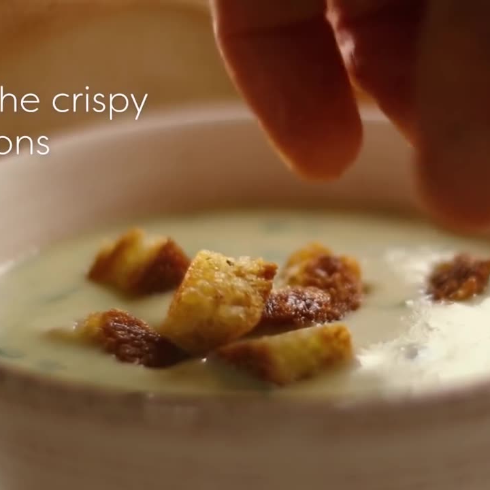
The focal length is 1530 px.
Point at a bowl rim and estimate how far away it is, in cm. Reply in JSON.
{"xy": [236, 403], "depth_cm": 19.0}
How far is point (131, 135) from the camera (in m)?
0.311
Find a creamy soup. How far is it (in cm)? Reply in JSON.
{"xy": [378, 331], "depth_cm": 24.9}
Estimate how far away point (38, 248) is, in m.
0.300
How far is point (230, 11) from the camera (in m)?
0.247
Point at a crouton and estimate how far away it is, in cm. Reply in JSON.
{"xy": [290, 353], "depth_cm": 22.2}
